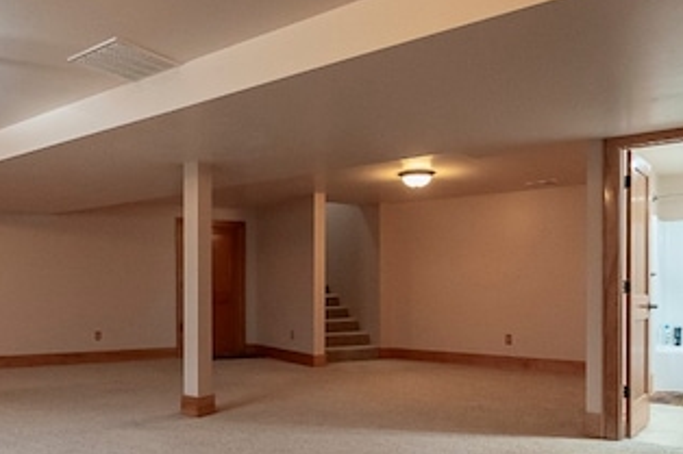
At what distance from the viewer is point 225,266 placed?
902 centimetres

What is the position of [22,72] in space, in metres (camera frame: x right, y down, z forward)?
(-1.74, -0.83, 3.37)

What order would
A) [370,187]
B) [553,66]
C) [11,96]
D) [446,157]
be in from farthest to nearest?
1. [370,187]
2. [446,157]
3. [11,96]
4. [553,66]

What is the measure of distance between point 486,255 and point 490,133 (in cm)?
411

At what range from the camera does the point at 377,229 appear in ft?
29.7

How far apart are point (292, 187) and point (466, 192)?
2222mm

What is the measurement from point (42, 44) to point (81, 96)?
34.6 inches

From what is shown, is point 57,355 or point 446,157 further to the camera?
point 57,355

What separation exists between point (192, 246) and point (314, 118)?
173cm

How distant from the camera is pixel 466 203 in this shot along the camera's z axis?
8.40m

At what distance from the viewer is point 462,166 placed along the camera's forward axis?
253 inches

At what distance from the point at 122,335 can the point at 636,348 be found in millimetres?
6312

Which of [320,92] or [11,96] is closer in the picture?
[320,92]

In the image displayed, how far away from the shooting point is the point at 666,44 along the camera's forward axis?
8.96 ft

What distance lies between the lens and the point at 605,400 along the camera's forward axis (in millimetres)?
4260

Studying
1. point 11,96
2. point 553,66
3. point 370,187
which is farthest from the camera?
point 370,187

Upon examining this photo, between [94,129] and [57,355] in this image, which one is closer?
[94,129]

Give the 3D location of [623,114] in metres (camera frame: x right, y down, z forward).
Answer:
(1.57, -0.61, 3.84)

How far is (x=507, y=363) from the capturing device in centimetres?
782

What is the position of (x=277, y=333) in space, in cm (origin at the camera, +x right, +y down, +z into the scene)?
(-92, 151, 863)

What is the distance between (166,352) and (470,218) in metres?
4.55

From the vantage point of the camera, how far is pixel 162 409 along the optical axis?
4.86m

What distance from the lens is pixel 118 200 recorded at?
275 inches
